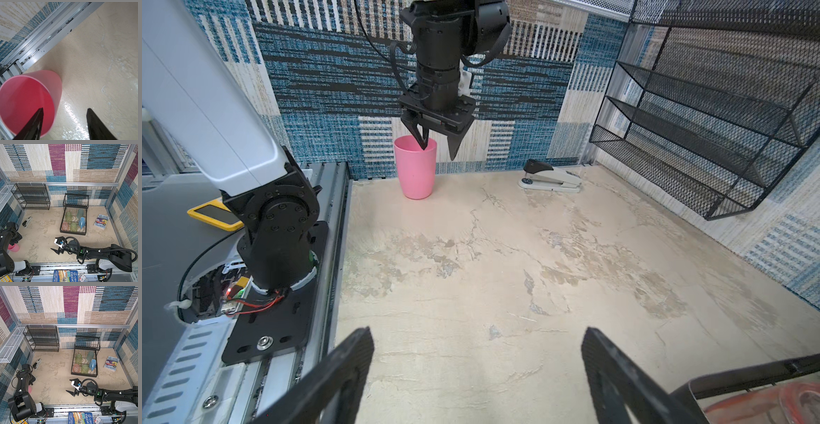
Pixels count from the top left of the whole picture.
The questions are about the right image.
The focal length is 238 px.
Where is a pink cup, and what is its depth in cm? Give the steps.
Position in the image: (415, 168)
Endpoints: (396, 167), (435, 167)
Size in the image = 435 - 396 = 39 px
Actual size: about 7.4 cm
Depth = focal length * actual size / size in the image = 238 * 7.4 / 39 = 45.2 cm
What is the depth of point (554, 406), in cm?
24.3
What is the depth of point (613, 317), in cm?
33.1
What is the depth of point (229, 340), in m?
0.24
